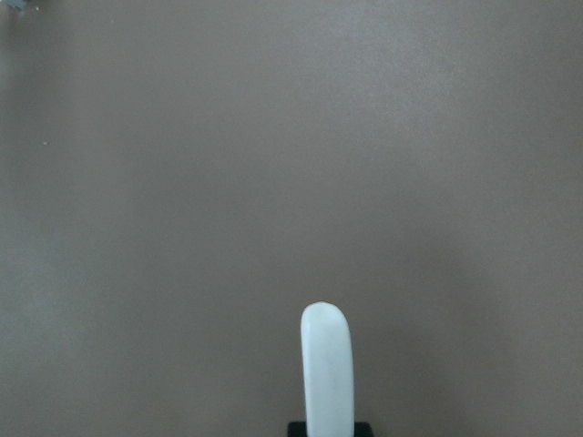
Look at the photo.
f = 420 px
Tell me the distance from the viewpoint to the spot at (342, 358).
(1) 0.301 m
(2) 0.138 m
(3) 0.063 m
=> 2
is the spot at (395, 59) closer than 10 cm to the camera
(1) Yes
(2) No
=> 2
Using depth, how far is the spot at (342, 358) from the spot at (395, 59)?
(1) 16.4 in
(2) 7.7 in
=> 2
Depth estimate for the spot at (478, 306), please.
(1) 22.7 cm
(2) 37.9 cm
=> 1
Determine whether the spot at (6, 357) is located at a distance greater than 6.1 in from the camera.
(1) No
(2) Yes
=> 2
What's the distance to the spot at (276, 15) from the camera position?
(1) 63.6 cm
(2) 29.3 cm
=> 2
